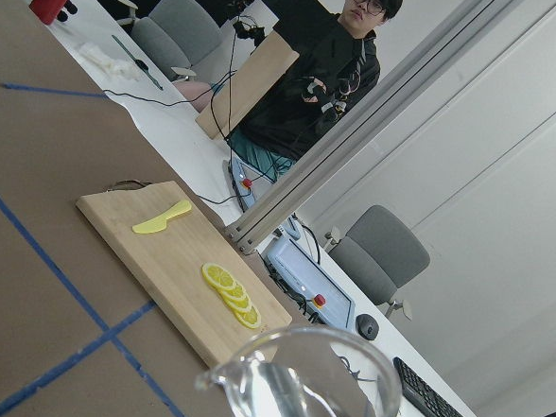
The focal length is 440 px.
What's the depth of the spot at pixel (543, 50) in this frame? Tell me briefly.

The depth is 2.29 m.

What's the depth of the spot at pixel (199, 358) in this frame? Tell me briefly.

The depth is 0.55 m.

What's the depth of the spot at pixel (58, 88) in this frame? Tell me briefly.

The depth is 0.76 m.

